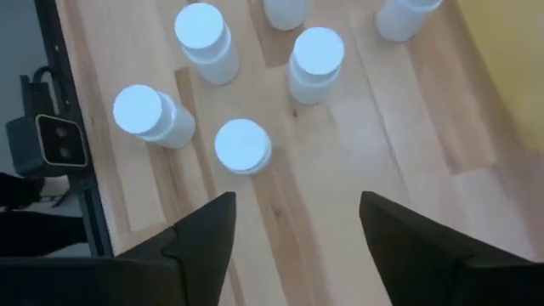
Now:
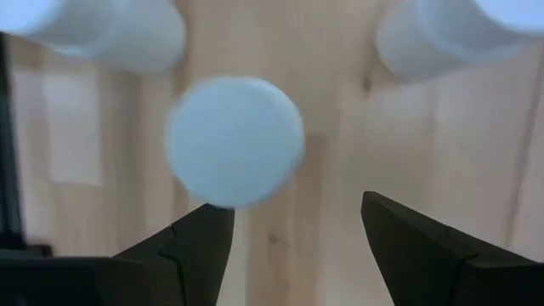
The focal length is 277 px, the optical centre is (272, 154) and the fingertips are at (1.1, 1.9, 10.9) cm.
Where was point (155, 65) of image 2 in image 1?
[186, 139]
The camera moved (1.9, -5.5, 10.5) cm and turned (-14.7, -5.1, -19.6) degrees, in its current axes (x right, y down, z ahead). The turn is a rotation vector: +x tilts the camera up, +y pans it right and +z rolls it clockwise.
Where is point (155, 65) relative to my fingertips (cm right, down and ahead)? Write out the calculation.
Same point in image 1: (186, 139)
Lens distortion: small
With the camera's turn undone = (186, 139) rotated by (14.7, 5.1, 19.6) degrees = (230, 42)
Shift in x = 230 - 155 = 75 px
Pixels from centre = 230 - 272 = -42 px
Depth = (focal length * move right - pixels from centre * move ahead) / shift = (277 * 1.9 - (-42) * 10.5) / 75 = (526.3 - (-441)) / 75 = 967.3 / 75 = 12.9 cm
Right of the camera = (x - centre x) * depth / focal length = (155 - 272) * 12.9 / 277 = -5.4 cm
Down from the camera = (y - centre y) * depth / focal length = (65 - 154) * 12.9 / 277 = -4.1 cm
Offset = (right, down, depth) - fingertips = (-5.4, -4.1, 12.9) - (1.1, 1.9, 10.9) = (-6.5, -6.0, 2.0) cm
Would closing now pinch that exact spot? no
